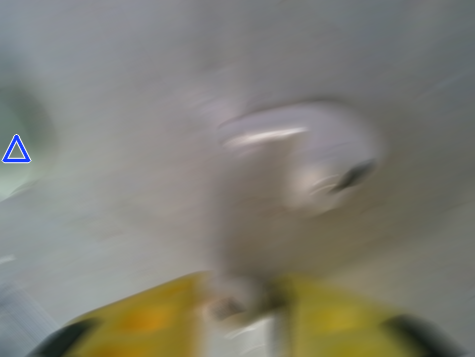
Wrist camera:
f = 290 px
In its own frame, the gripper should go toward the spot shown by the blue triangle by 3 in left and 1 in up.
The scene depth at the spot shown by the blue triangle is 4 in.
